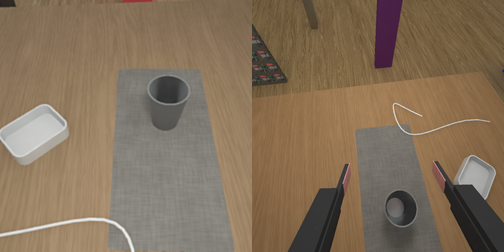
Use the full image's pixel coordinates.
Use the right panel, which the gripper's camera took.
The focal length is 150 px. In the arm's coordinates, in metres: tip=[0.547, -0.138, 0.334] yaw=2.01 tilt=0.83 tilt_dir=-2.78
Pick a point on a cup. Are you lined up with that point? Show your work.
Cup: pixel (400, 208)
Where the gripper would land if lowered vertically: (376, 192)
Offset right in the image ≈ 0.069 m
Offset up in the image ≈ -0.042 m
Image right, in the arm's axes = (cos(yaw), sin(yaw)) = (cos(2.01), sin(2.01)) = (-0.425, 0.905)
Image up, in the arm's axes = (-sin(yaw), cos(yaw)) = (-0.905, -0.425)
Move = offset right · image right + offset up · image up = 0.069 · (-0.425, 0.905) + (-0.042) · (-0.905, -0.425) = (0.009, 0.080) m
Goal = tip + move = (0.547, -0.138) + (0.009, 0.080) = (0.556, -0.058) m
Length of the move = √(0.009² + 0.080²) = 0.081 m
Lined up (within 0.02 m)? 0.081 ≥ 0.02, so no
